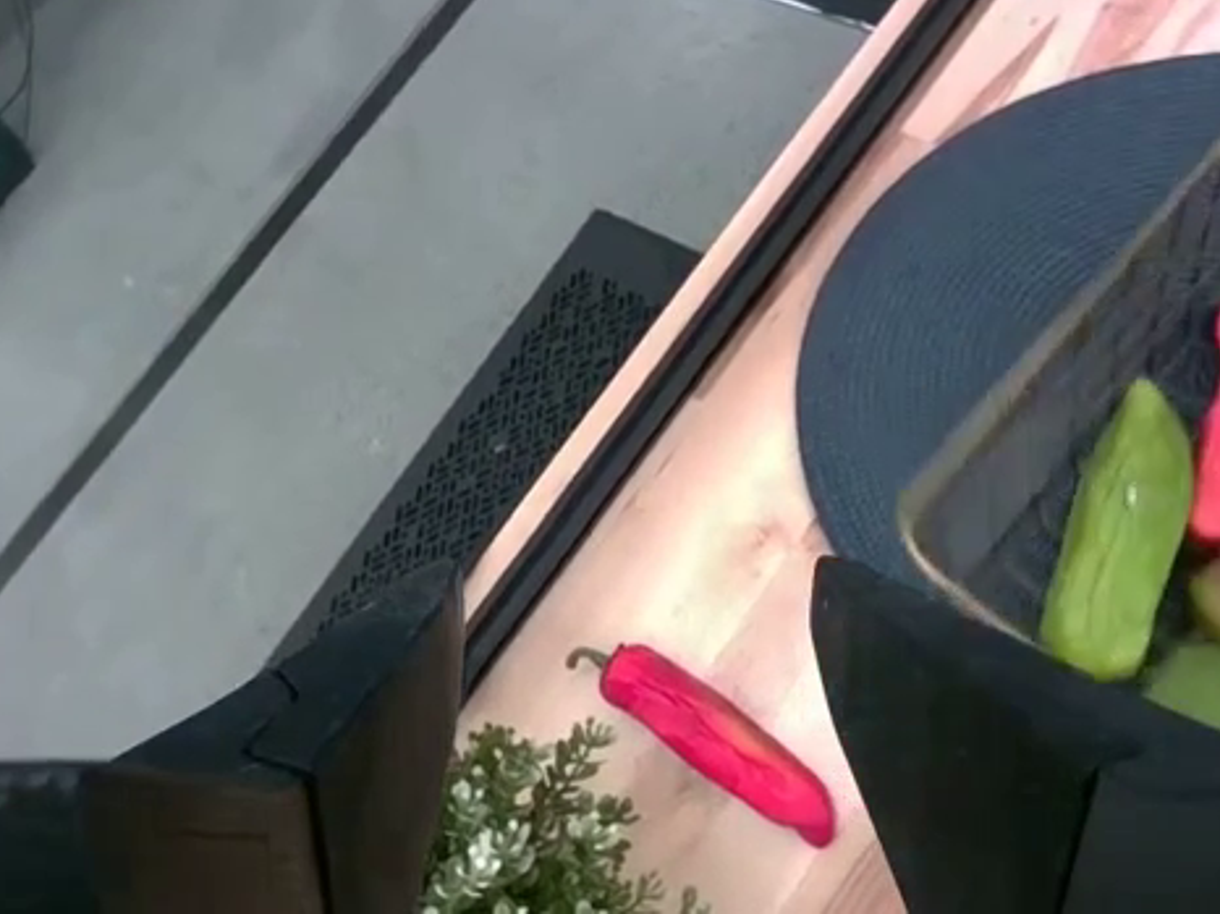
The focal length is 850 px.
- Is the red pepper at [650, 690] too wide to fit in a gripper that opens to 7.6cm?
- no
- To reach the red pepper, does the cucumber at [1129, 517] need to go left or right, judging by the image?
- left
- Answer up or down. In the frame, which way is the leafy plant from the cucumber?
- down
